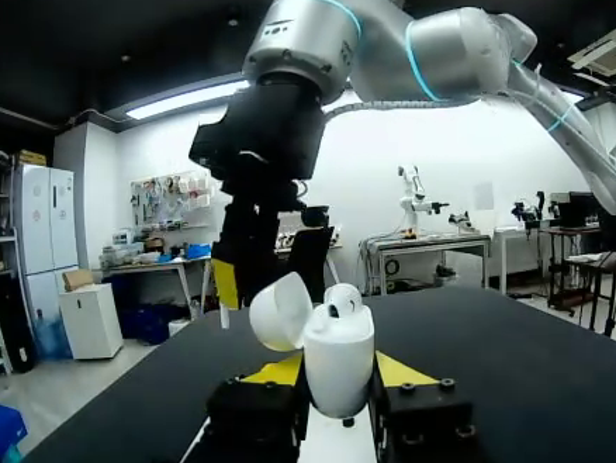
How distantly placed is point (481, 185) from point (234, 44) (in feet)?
10.098

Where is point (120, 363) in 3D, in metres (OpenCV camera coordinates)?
(-1.597, 1.053, 1.924)

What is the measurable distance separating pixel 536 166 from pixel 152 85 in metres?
4.753

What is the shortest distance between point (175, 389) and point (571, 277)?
3.729 m

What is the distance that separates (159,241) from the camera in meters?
3.157

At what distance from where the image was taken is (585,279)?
2.085 metres

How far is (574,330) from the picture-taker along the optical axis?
29.0 centimetres

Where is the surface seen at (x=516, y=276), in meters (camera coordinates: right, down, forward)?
(2.502, 0.532, 2.910)

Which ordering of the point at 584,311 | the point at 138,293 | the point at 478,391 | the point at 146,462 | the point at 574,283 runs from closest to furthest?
the point at 146,462 < the point at 478,391 < the point at 584,311 < the point at 574,283 < the point at 138,293

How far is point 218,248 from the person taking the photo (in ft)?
0.689

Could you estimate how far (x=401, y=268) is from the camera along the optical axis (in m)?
3.011

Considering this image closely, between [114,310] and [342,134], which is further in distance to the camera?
[342,134]

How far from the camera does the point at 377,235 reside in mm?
3010

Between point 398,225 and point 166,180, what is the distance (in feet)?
8.890

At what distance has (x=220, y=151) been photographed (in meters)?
0.225

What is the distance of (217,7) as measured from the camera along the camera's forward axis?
7.470 feet

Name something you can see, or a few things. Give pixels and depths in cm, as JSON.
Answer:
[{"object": "case", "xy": [338, 348], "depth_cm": 8.3}]

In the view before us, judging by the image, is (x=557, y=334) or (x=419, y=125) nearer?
(x=557, y=334)
